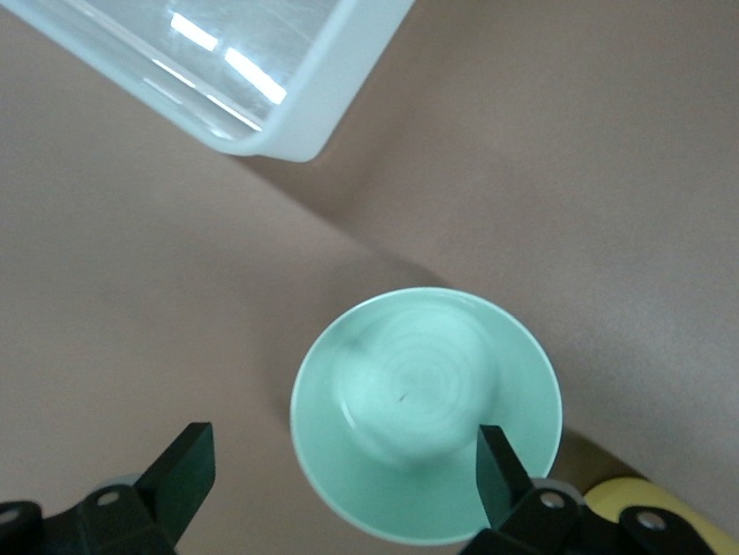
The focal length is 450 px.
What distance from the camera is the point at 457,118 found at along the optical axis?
22.3 cm

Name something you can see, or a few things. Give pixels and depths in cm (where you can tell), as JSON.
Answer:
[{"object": "yellow cup", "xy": [641, 498]}, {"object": "clear box", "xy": [290, 121]}, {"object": "bowl", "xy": [420, 405], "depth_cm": 24.3}]

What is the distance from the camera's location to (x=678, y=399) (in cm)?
23.5

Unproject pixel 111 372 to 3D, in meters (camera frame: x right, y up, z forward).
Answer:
(-0.148, -0.051, 0.250)

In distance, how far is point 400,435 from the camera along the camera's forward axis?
246 mm

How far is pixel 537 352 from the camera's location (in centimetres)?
20.7

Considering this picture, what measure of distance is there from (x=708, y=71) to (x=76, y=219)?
33.0 cm

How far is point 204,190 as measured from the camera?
9.26 inches

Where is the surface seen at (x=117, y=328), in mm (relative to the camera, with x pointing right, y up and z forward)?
(-142, -26, 247)

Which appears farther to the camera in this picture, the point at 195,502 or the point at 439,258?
the point at 439,258

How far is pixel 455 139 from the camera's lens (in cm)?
22.5

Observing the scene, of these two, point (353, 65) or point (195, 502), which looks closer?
point (195, 502)

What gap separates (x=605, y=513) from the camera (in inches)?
8.80

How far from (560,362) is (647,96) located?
13.9cm

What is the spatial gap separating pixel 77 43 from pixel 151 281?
13.2 cm

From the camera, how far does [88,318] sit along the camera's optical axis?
247 mm

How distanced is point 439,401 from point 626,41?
203mm

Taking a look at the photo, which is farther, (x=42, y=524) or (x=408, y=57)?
(x=408, y=57)
